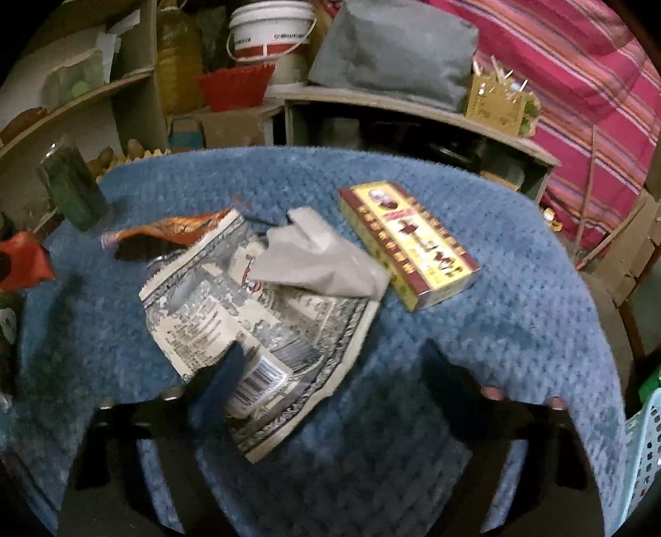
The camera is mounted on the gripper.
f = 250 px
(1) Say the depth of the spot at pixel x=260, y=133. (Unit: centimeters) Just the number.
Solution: 50.2
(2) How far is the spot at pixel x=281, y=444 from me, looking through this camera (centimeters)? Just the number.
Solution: 9.8
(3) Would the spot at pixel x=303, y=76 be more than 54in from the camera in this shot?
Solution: No
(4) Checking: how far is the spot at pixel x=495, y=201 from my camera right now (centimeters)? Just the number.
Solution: 24.7
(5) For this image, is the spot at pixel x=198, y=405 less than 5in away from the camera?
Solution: Yes
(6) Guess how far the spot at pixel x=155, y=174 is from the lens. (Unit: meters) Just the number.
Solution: 0.269
